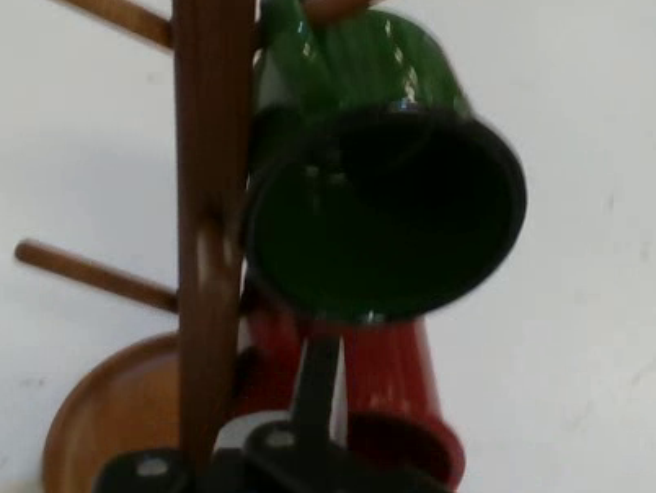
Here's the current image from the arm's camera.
[request] For this image, determine the depth of the red mug at <405, 389>.
[reply] 15.2 in.
[request] The point at <531, 56> — depth?
[reply] 29.6 in.
[request] distance from camera to the point at <529, 219>?
[reply] 25.0 in.
[request] Hey, which is nearer the camera, the point at <53, 382> or the point at <168, 20>?
[reply] The point at <168, 20>.
